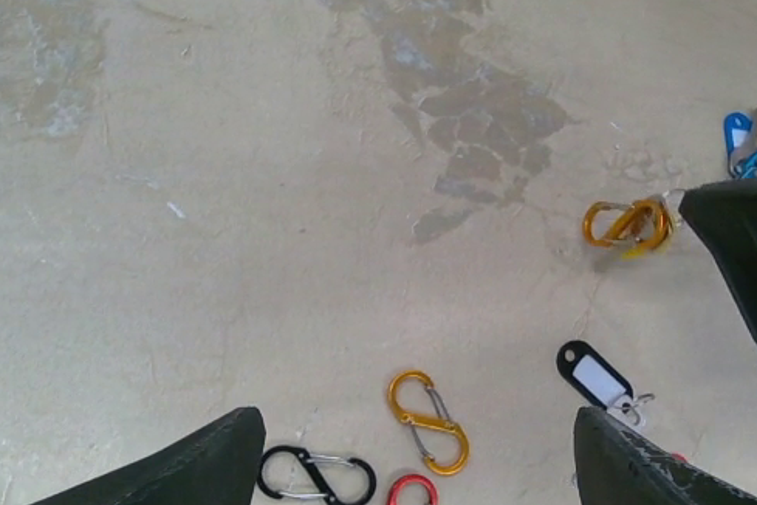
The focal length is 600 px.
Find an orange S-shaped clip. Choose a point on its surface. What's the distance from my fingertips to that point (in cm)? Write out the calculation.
Where the fingertips would meet: at (417, 421), depth ≈ 14.8 cm
Orange S-shaped clip: at (445, 423), depth ≈ 27.6 cm
Ahead = object depth − fingertip depth = 27.6 − 14.8 = 12.8 cm
Right of the fingertips ≈ 0.6 cm
Down from the fingertips ≈ 2.3 cm
Total distance = √(ahead² + right² + down²) = √(12.8² + 0.6² + 2.3²) = 13.0 cm
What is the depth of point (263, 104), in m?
0.28
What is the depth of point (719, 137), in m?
0.36
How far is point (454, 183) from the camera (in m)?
0.30
